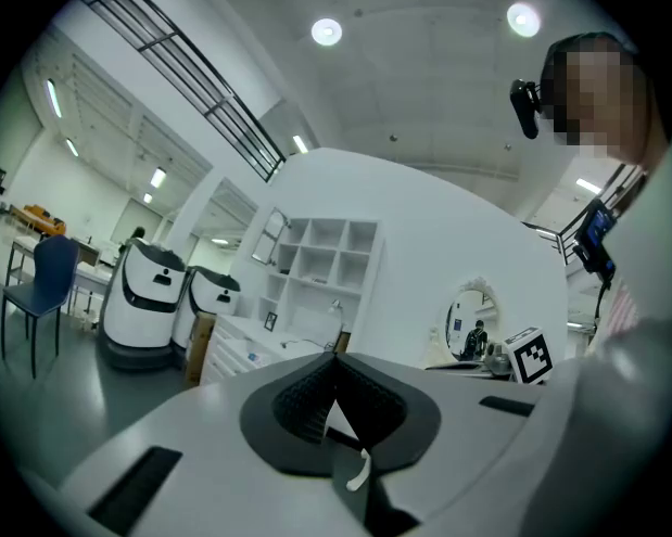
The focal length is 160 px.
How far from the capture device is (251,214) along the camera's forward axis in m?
3.322

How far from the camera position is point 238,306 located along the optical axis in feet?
6.224

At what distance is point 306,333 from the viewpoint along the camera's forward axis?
1.442 metres

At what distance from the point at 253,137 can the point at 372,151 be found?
12.183ft

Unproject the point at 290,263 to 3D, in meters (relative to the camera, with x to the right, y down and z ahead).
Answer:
(-0.514, -0.062, 1.803)

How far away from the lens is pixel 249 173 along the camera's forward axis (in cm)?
220.5

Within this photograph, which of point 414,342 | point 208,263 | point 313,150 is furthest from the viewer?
point 208,263

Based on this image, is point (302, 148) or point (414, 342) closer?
point (414, 342)

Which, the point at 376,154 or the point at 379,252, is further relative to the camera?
the point at 376,154

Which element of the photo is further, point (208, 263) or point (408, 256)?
point (208, 263)

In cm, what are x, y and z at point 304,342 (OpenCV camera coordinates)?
(-26.7, 63.0, 130.8)

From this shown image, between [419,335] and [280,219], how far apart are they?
1.649 m

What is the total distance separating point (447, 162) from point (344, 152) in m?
3.927

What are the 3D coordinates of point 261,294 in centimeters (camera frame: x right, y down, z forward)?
(-73.1, 25.5, 150.3)

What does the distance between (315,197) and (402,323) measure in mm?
1816

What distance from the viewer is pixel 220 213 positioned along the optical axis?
3.658 metres

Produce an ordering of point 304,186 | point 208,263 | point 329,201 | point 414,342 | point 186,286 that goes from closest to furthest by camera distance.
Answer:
1. point 414,342
2. point 186,286
3. point 329,201
4. point 304,186
5. point 208,263

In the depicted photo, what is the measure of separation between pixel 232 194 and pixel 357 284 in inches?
117.75

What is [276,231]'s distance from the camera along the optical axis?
156.6cm

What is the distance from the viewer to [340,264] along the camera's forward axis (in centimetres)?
137.6

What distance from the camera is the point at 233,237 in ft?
16.357

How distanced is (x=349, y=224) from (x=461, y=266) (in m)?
1.039

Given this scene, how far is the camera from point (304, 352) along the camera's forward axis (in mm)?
1028
